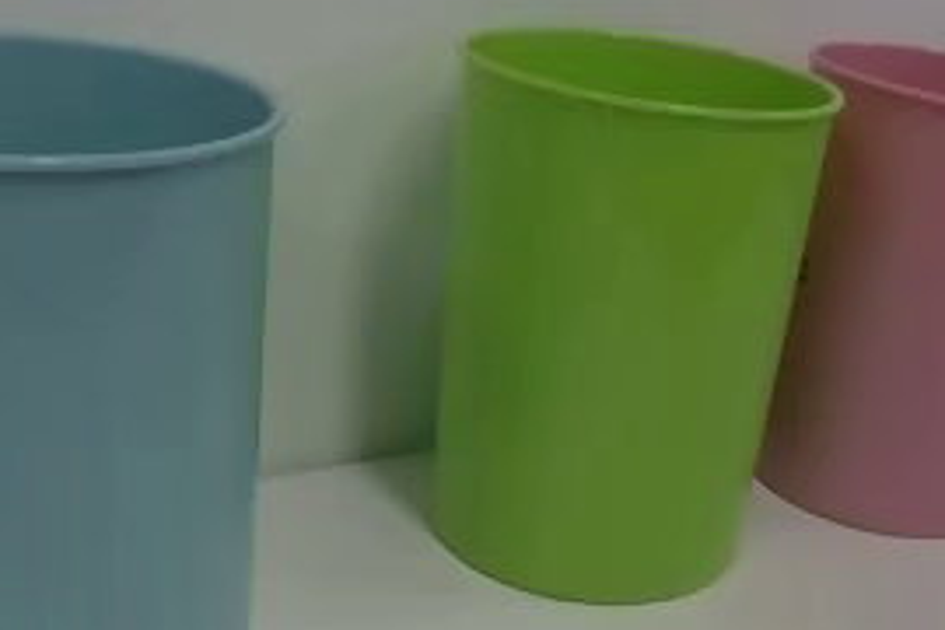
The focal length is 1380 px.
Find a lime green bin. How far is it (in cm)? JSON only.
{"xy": [624, 264], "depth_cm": 51.8}
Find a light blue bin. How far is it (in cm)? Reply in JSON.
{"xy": [29, 351], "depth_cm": 36.1}
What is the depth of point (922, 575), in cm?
64.9
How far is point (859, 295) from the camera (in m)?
0.638
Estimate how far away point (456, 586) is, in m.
0.589
